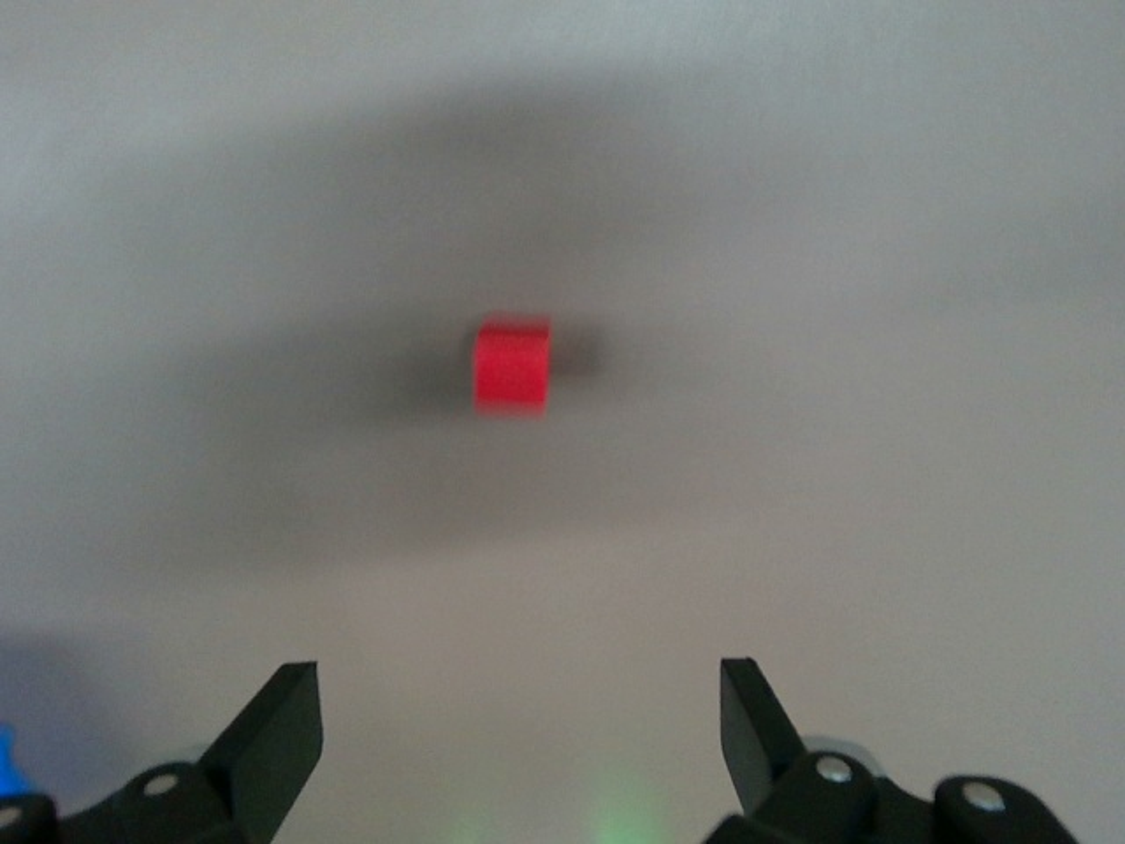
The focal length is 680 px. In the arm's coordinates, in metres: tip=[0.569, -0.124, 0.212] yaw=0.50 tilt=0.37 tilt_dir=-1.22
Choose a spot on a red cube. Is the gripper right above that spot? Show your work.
Red cube: at (512, 364)
Going straight down, the gripper lands at: (565, 346)
Error right in the picture ≈ -0.023 m
Error up in the picture ≈ 0.004 m
Picture right, in the arm's axes = (cos(yaw), sin(yaw)) = (cos(0.50), sin(0.50)) = (0.878, 0.479)
Picture up, in the arm's axes = (-sin(yaw), cos(yaw)) = (-0.479, 0.878)
Move = error right * picture right + error up * picture up = -0.023 * (0.878, 0.479) + 0.004 * (-0.479, 0.878) = (-0.022, -0.008) m
Target = tip + move = (0.569, -0.124) + (-0.022, -0.008) = (0.547, -0.132) m
Distance to move = sqrt((-0.022)^2 + (-0.008)^2) = 0.023 m
Lined up (within 0.02 m)? 0.023 >= 0.02, so no
